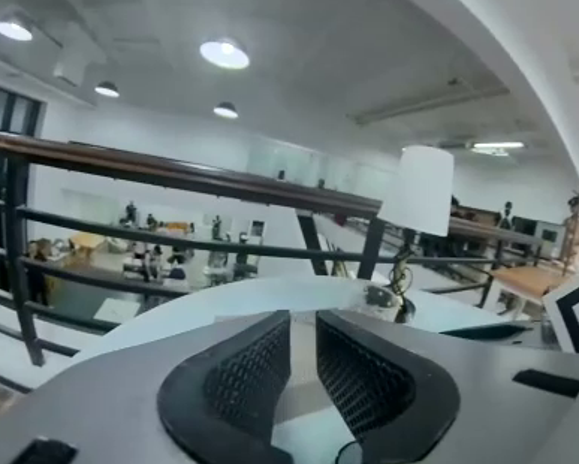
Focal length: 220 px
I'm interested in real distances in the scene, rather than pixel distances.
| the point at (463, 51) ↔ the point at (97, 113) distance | 710 centimeters |
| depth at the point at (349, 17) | 208 centimeters |
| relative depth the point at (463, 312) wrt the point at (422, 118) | -387 centimeters |
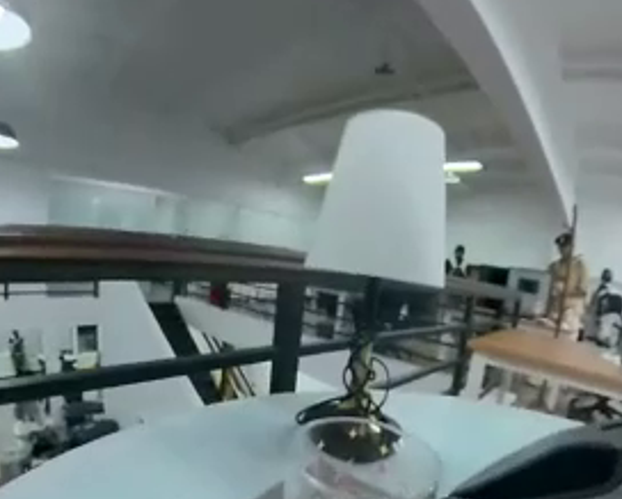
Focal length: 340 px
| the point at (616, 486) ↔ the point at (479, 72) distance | 209 centimeters |
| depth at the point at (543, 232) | 502 centimeters |
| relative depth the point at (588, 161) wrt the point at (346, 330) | 62 centimeters |
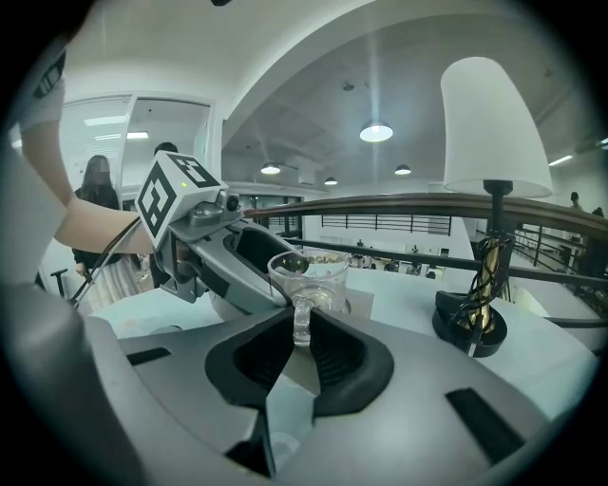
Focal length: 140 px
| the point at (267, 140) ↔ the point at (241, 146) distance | 78 centimeters |
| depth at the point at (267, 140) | 336 centimeters |
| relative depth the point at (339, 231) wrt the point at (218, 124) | 500 centimeters |
